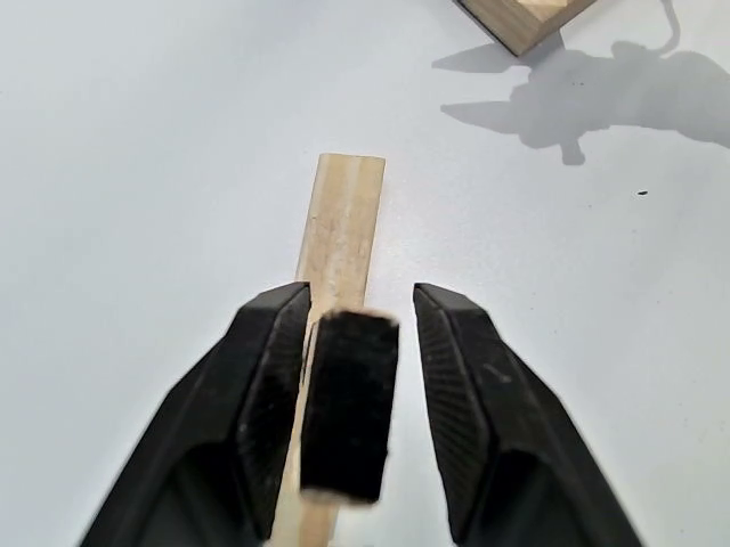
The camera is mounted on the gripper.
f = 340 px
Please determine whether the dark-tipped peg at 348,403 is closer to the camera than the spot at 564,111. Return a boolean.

true

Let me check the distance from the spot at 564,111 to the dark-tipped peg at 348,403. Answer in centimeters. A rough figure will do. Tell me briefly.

~24 centimetres

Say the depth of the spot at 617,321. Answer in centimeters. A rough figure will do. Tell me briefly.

Approximately 20 centimetres.

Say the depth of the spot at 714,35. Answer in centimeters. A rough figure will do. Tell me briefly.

Depth: 25 centimetres.

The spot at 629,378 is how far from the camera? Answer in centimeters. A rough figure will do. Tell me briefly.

About 20 centimetres.

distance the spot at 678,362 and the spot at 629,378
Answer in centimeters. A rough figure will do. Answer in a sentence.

It comes to 3 centimetres.

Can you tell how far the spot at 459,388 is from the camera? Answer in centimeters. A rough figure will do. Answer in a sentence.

The camera is 6 centimetres from the spot at 459,388.

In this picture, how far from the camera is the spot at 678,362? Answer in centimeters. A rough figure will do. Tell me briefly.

Estimated at 20 centimetres.

